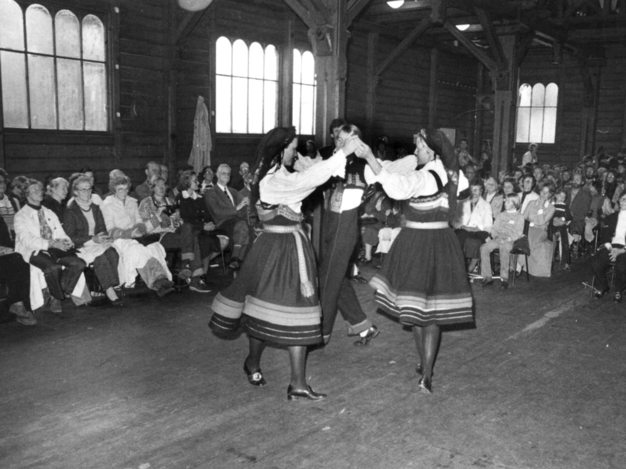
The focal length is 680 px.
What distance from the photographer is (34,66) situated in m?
8.95

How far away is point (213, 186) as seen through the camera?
835cm

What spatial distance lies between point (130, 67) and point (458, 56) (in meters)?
11.1

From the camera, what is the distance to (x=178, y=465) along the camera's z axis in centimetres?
327

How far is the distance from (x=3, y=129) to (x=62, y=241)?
324cm

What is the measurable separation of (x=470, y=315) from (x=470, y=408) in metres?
0.56

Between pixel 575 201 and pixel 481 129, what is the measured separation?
1027 cm

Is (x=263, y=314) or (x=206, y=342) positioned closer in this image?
(x=263, y=314)

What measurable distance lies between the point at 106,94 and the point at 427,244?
7082 millimetres

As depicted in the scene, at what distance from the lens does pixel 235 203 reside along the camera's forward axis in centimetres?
824

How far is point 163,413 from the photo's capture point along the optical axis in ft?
12.8

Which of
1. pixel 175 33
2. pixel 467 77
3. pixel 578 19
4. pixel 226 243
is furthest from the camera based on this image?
pixel 467 77

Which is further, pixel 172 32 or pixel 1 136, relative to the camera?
pixel 172 32

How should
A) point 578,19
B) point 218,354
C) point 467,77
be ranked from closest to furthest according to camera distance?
1. point 218,354
2. point 578,19
3. point 467,77

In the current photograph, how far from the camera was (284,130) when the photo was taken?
160 inches

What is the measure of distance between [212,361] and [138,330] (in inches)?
42.8

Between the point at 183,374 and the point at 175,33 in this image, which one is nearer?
the point at 183,374

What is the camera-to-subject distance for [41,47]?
354 inches

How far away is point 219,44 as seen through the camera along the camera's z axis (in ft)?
38.3

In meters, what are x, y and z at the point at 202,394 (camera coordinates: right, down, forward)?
(-0.69, 0.99, 4.20)

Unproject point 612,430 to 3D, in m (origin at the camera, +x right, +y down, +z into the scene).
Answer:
(1.67, 1.10, 3.80)

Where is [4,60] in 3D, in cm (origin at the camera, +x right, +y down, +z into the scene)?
(-392, -221, 862)

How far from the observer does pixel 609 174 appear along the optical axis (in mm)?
10785
